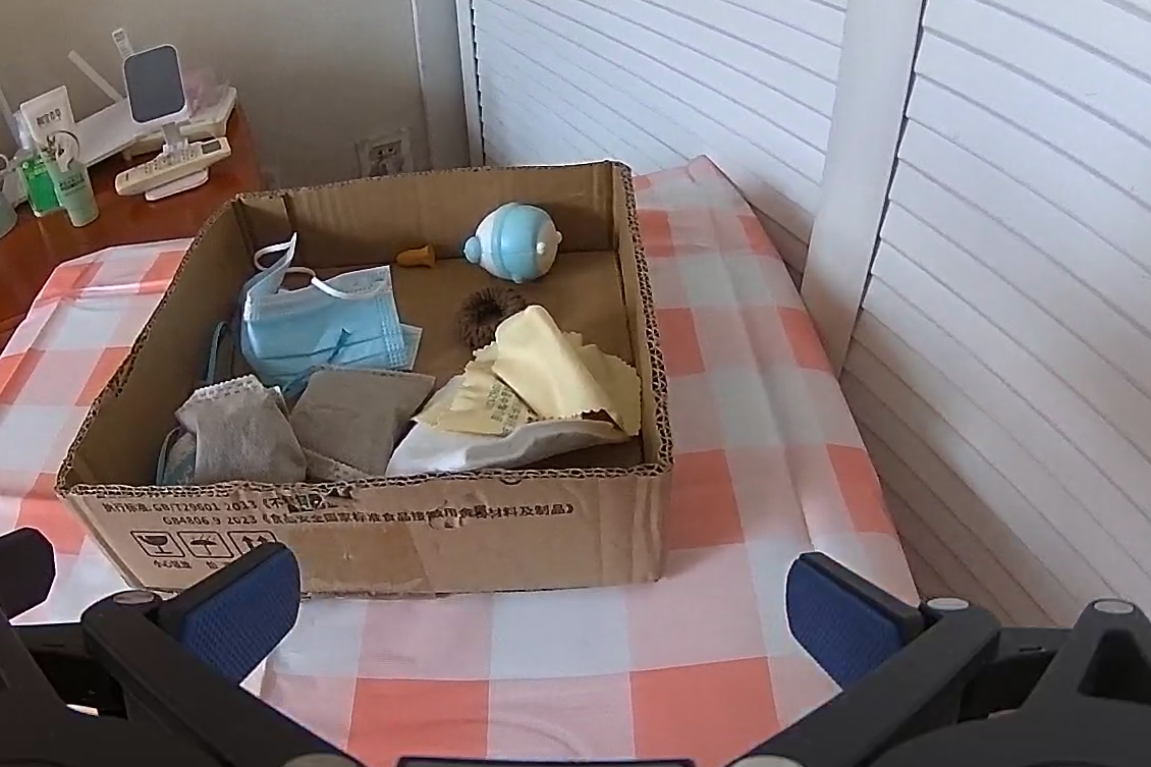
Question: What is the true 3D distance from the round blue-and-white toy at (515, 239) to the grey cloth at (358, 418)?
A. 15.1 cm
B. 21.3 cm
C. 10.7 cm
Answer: A

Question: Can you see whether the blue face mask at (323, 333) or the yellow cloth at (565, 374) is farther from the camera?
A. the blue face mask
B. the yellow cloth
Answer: A

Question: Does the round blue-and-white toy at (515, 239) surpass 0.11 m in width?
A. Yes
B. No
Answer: B

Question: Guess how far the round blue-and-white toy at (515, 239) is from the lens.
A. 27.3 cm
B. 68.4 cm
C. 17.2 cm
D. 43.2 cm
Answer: D

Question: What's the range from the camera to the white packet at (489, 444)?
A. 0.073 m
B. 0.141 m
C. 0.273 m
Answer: C

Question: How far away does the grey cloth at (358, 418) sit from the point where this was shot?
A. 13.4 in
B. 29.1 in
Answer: A

